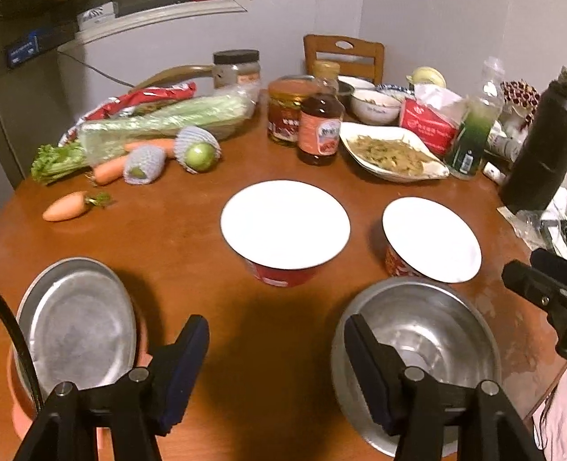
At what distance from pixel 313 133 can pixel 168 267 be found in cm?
25.3

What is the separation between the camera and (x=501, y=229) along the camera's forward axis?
1.087ft

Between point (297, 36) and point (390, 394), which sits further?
point (297, 36)

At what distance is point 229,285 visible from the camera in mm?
248

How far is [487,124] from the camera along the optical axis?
0.334 metres

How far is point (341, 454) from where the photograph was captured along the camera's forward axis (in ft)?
0.476

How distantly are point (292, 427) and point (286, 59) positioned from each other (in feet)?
4.897

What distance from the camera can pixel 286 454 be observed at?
0.145m

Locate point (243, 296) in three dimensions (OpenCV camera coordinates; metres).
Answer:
(-0.036, 0.059, 0.240)

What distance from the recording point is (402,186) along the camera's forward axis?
38.0 cm

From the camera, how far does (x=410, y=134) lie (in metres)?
0.446

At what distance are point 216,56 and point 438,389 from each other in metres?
0.574

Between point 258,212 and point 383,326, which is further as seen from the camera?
point 258,212

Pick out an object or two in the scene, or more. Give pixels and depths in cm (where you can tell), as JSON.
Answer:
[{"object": "flask", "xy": [547, 142]}, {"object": "round table", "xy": [192, 250], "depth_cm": 27.5}, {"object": "sauce bottle", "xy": [318, 128], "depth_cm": 35.3}, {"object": "food dish", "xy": [393, 154], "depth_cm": 39.8}, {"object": "metal plate", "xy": [78, 329], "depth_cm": 17.2}, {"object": "metal bowl", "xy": [425, 339], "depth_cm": 20.7}]

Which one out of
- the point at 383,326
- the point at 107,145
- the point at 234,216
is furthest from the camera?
the point at 107,145

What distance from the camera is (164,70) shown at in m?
1.068

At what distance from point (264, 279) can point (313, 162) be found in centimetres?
21.9

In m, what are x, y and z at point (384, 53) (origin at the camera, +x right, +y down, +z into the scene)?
(0.492, -0.878, 1.079)
